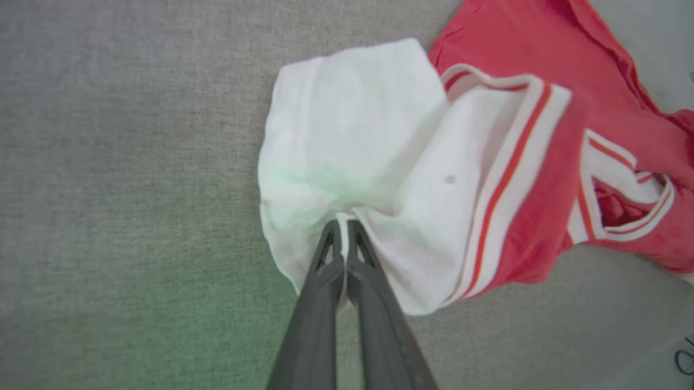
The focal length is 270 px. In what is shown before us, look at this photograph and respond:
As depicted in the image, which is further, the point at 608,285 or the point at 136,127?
the point at 608,285

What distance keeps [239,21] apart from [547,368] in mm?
259

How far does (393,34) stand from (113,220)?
0.165 meters

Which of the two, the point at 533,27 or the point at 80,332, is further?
the point at 533,27

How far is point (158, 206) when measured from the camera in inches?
4.30

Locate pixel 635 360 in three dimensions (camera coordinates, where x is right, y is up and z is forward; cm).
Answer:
(20.0, -12.0, 17.1)

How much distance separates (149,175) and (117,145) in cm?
1.8

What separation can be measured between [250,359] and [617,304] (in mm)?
236

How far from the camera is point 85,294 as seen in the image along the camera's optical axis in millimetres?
99

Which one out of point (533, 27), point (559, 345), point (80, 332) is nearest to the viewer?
point (80, 332)

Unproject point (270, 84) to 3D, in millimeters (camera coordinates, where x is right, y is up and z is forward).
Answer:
(-37, 50, 128)

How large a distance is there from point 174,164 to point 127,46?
6.1 cm

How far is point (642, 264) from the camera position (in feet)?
0.627

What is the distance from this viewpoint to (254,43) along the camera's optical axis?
131 mm

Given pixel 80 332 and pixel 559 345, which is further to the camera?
pixel 559 345

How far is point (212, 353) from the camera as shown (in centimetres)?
10.9

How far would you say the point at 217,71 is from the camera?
0.124 meters

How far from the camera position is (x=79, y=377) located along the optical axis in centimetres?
9.6

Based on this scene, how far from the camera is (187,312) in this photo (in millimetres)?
108

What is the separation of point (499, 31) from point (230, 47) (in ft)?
0.598

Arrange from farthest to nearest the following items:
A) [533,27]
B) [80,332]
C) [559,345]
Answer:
[533,27]
[559,345]
[80,332]

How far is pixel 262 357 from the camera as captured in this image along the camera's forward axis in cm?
11.3

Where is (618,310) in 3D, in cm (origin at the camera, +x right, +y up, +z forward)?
(18.7, -8.4, 17.4)
